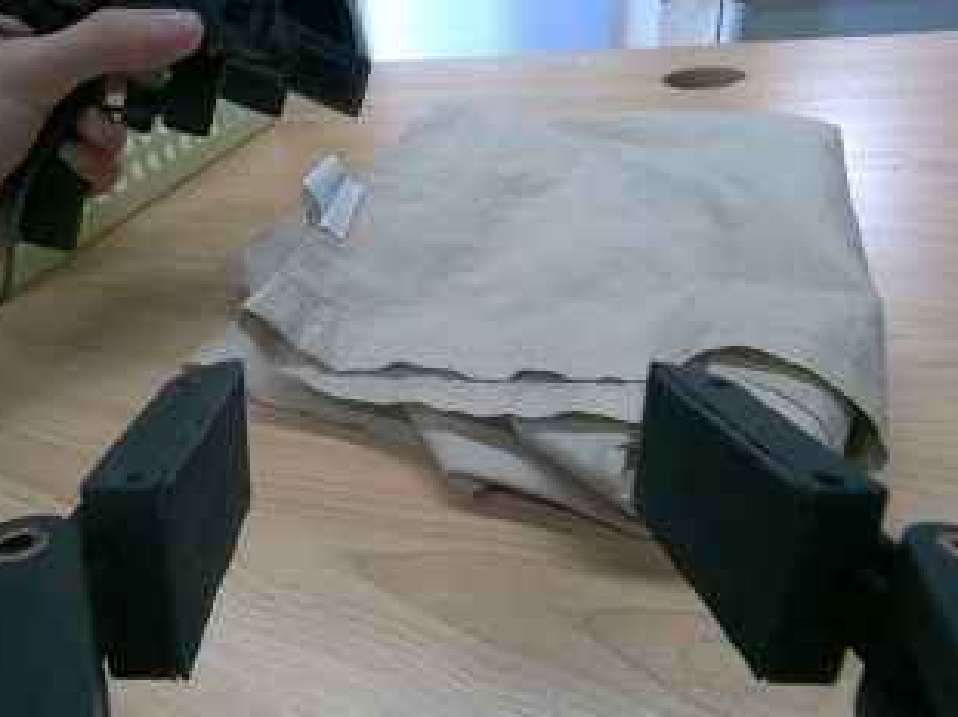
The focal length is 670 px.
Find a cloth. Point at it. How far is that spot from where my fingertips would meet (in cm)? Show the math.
Where the fingertips would meet: pixel (438, 409), depth: about 11.2 cm
Cloth: pixel (567, 251), depth: about 24.2 cm
Ahead = object depth - fingertip depth = 24.2 - 11.2 = 13.0 cm
Right of the fingertips: about 5.7 cm
Down from the fingertips: about -4.9 cm
Distance = sqrt(ahead^2 + right^2 + down^2) = sqrt(13.0^2 + 5.7^2 + (-4.9)^2) = 15.0 cm
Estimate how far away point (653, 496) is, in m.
0.10
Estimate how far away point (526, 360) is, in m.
0.19
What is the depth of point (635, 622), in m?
0.14
